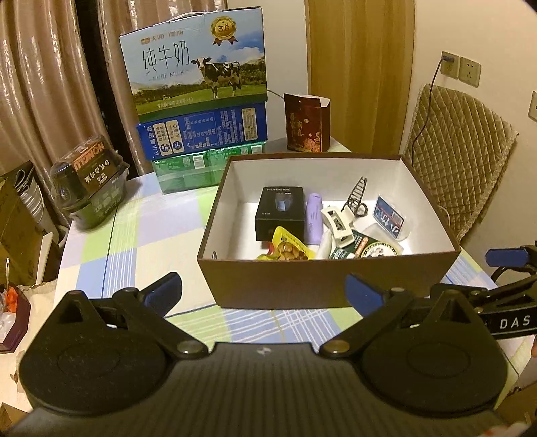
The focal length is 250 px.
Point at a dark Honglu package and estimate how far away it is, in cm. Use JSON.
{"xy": [90, 176], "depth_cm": 44.5}
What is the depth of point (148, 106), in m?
0.43
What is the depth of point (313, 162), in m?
0.46
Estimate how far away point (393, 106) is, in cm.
78.8
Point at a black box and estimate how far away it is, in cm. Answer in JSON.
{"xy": [280, 207], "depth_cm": 42.3}
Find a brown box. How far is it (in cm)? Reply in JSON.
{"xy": [239, 281], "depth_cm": 30.0}
